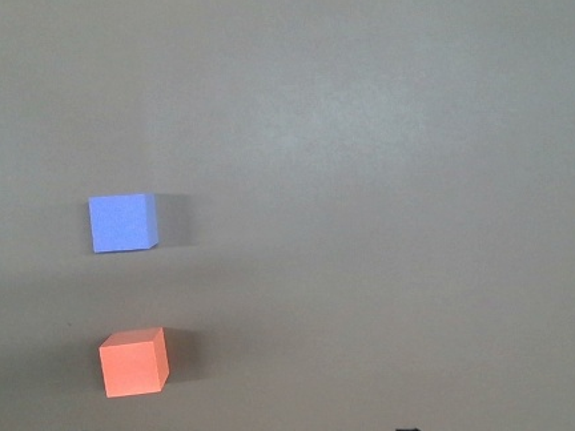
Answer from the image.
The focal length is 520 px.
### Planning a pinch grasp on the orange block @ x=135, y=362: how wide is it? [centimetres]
7.6 centimetres

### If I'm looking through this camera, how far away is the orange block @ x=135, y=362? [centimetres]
57.9 centimetres

